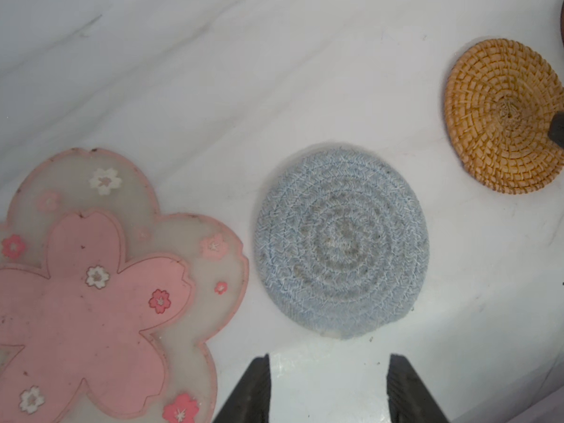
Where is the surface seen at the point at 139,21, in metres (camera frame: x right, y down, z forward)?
(-0.078, -0.100, 0.188)

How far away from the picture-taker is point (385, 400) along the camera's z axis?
0.187m

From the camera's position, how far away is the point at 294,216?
0.185m

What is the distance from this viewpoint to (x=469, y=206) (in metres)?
0.200

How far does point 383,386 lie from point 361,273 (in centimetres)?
6.5

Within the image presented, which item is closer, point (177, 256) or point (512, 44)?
point (177, 256)

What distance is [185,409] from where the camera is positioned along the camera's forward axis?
178 millimetres

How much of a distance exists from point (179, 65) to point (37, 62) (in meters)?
0.068

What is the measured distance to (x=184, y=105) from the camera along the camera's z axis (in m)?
0.187

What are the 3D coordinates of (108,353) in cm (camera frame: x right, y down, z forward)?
(-8.3, 6.5, 17.6)

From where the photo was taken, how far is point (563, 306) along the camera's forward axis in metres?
0.201

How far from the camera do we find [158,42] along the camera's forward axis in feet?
0.619

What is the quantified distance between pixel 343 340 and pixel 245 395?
11.8 centimetres

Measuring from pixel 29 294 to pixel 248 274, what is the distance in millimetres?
102

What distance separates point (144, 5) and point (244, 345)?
18.7cm

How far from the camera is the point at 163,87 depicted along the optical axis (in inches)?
7.36

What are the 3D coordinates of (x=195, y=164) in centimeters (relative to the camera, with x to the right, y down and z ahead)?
(-4.6, -2.5, 18.6)

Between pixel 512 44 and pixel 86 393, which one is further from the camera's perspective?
pixel 512 44

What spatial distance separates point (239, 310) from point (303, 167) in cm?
8.3

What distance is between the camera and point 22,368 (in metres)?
0.173
